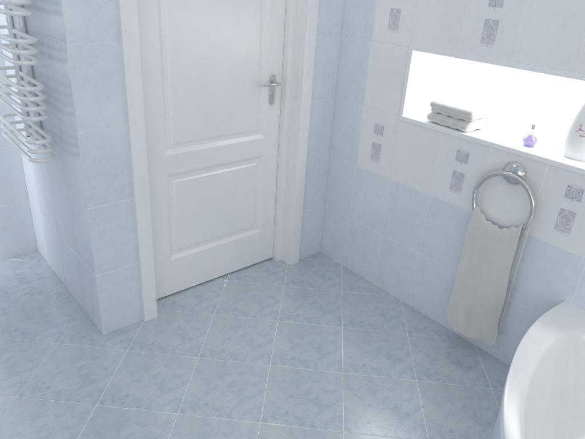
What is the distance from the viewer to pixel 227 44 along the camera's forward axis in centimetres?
242

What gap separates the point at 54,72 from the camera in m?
2.04

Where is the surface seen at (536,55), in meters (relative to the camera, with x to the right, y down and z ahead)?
(0.96, -0.64, 1.99)

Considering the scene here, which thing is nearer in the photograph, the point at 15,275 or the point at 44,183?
the point at 44,183

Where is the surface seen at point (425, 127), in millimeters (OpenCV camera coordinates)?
(646, -444, 2452)

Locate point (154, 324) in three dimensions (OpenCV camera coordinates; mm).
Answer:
(-687, 525, 2524)

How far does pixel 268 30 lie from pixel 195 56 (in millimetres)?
436

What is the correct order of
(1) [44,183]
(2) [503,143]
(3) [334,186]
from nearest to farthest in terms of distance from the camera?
1. (2) [503,143]
2. (1) [44,183]
3. (3) [334,186]

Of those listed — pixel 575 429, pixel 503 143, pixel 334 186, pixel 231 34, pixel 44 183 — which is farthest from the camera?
pixel 334 186

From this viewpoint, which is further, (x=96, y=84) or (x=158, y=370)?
(x=158, y=370)

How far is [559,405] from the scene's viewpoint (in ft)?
6.31

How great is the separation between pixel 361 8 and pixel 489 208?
1189 millimetres

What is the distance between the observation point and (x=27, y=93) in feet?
7.41

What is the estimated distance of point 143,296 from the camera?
2.48 m

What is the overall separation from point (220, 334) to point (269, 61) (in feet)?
4.61

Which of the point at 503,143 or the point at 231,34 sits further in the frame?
the point at 231,34

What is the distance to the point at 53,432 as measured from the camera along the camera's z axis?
1916mm

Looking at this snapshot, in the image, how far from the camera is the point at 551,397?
1893 millimetres

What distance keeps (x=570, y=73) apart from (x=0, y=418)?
254 cm

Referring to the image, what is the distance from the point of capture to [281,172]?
9.54 ft

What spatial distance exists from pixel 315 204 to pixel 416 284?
2.54 feet

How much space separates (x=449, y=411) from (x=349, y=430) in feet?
1.48

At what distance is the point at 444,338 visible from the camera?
8.44ft
